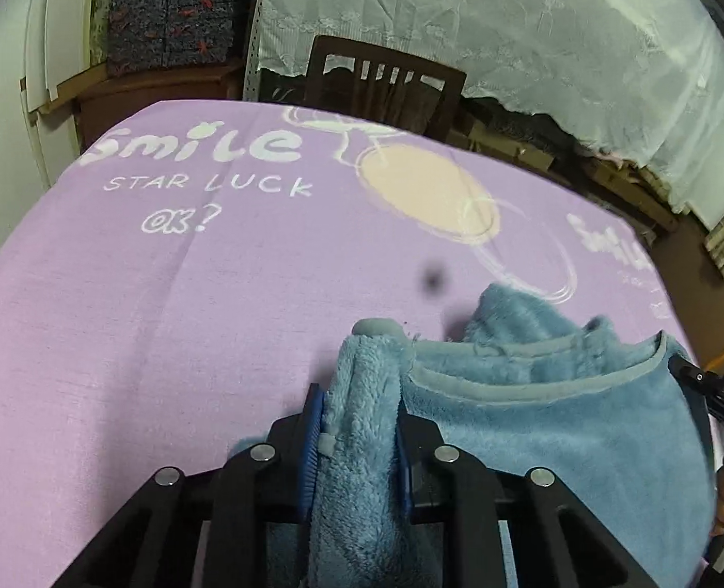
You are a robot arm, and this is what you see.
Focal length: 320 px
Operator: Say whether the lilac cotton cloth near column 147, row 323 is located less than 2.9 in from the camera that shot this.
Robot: nope
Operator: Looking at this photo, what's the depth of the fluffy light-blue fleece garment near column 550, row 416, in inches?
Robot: 5.4 in
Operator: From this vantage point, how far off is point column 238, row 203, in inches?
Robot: 8.4 in
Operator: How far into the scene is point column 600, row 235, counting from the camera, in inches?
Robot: 15.2 in
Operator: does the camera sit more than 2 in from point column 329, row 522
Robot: yep
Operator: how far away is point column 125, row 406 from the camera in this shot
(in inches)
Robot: 4.3 in
